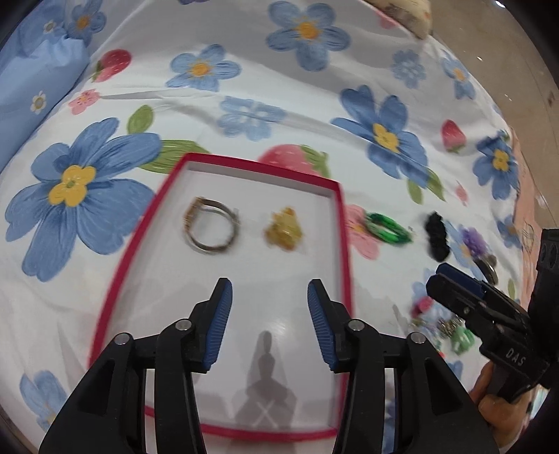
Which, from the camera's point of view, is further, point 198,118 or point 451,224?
point 451,224

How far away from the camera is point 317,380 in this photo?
0.155 metres

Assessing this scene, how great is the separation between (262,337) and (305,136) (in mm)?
309

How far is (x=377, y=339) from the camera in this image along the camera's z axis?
66 mm

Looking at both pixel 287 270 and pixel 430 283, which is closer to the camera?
pixel 430 283

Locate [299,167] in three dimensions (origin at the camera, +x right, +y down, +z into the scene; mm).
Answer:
(44, -92, 305)

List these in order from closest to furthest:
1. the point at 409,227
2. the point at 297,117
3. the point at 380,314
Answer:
the point at 380,314 < the point at 409,227 < the point at 297,117

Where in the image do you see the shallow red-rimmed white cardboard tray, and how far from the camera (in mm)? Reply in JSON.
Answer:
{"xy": [341, 217], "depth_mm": 243}

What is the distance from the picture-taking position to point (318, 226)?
0.257 metres

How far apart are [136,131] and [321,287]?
0.341m

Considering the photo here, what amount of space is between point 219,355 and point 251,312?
50mm

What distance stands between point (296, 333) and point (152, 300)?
135mm

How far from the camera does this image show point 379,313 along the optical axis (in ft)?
0.674

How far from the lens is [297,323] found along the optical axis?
186 millimetres

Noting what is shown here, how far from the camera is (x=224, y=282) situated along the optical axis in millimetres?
111

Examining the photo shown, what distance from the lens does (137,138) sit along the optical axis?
0.262m

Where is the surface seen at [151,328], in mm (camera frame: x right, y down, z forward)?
(-104, 86, 155)

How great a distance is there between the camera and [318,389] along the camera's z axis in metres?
0.150
